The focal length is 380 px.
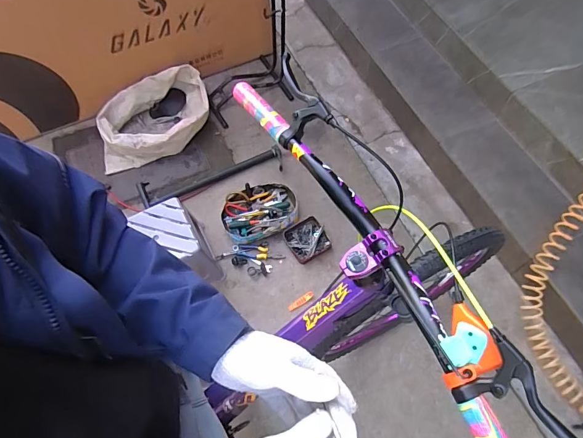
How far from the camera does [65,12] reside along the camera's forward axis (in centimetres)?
152.1

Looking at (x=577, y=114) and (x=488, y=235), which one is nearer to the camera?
(x=488, y=235)

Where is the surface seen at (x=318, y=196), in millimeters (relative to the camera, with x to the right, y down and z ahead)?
(115, -89, 1587)

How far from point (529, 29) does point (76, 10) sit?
5.997ft

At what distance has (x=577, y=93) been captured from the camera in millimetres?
1458

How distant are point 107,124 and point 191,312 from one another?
1.58 meters

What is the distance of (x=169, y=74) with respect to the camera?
1.83 meters

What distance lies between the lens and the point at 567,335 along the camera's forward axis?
125.5 centimetres

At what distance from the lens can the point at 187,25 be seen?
1.73m

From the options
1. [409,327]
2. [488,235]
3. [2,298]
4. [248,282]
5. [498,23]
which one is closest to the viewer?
[2,298]

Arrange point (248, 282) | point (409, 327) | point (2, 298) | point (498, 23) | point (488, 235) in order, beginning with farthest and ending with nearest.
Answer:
point (498, 23) → point (248, 282) → point (409, 327) → point (488, 235) → point (2, 298)

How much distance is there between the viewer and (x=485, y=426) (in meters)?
0.38

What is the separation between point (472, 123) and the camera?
157.7 centimetres

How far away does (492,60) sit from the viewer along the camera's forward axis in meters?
1.59

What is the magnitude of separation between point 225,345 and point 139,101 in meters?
1.73

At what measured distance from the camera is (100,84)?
175.8cm

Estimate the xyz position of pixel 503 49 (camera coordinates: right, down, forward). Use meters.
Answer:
(0.890, -0.706, 1.600)

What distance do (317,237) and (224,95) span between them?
886mm

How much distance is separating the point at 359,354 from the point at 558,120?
114.1 cm

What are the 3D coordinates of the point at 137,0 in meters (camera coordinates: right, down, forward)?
(-0.612, -0.867, 1.608)

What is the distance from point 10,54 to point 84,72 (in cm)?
25.0

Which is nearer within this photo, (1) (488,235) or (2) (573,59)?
(1) (488,235)
